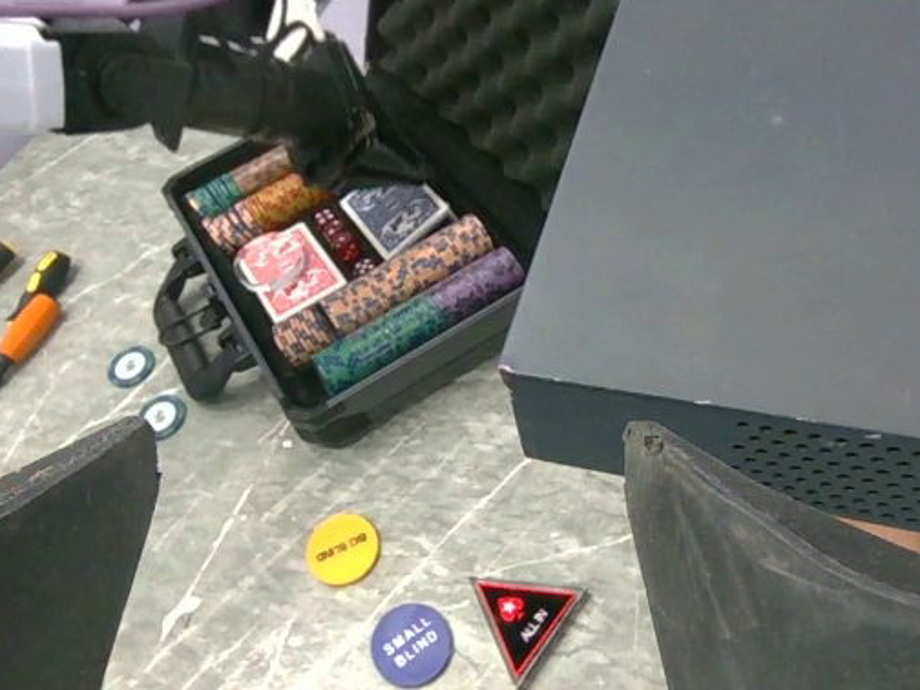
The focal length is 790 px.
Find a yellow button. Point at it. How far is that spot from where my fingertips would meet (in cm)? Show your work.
Where the fingertips would meet: pixel (385, 435), depth ≈ 14.9 cm
Yellow button: pixel (345, 539), depth ≈ 51.4 cm
Ahead = object depth - fingertip depth = 51.4 - 14.9 = 36.5 cm
Right of the fingertips ≈ -4.0 cm
Down from the fingertips ≈ 11.3 cm
Total distance = √(ahead² + right² + down²) = √(36.5² + (-4.0)² + 11.3²) = 38.4 cm
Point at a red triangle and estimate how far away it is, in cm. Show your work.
Pixel: (528, 608)
Edges: (517, 689), (528, 585)
Apparent size = √((528 - 517)² + (689 - 585)²) = 105 px
Real size ≈ 5.7 cm
Distance = focal length · real size / apparent size = 790 · 5.7 / 105 = 42.9 cm
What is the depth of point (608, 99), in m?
0.244
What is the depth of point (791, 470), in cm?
18.5
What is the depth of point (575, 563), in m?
0.474
